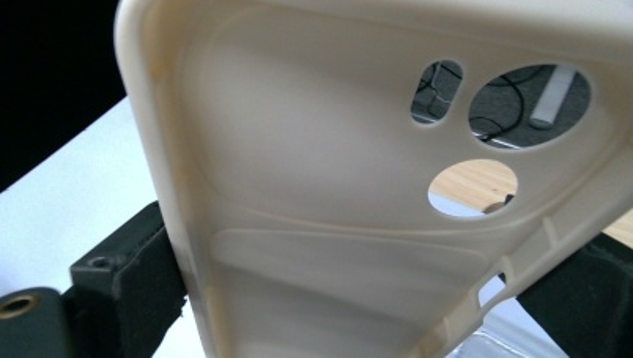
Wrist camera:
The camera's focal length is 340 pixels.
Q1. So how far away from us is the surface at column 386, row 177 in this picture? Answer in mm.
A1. Looks like 66 mm.

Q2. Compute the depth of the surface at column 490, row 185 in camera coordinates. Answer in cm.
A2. About 33.3 cm from the camera.

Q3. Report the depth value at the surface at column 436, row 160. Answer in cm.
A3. The depth is 6.3 cm.

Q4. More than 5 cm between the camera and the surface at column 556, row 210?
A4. Yes.

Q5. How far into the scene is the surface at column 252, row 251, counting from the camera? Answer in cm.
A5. About 8.1 cm.

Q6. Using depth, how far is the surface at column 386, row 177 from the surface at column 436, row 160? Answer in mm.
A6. That's roughly 10 mm.

